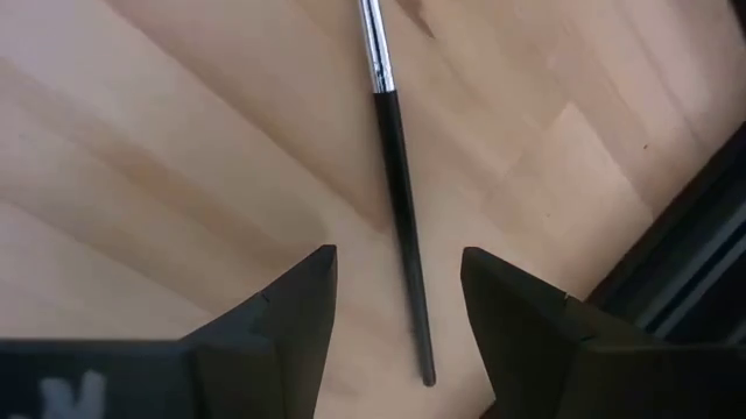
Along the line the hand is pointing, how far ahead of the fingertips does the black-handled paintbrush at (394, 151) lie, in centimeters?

1.0 cm

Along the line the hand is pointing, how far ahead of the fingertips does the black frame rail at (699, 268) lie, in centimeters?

2.7 cm

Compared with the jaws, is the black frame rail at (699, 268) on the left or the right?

Right

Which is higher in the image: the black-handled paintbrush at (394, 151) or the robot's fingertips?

The black-handled paintbrush at (394, 151)

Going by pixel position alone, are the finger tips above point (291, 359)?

Yes

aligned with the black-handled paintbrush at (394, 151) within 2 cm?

No

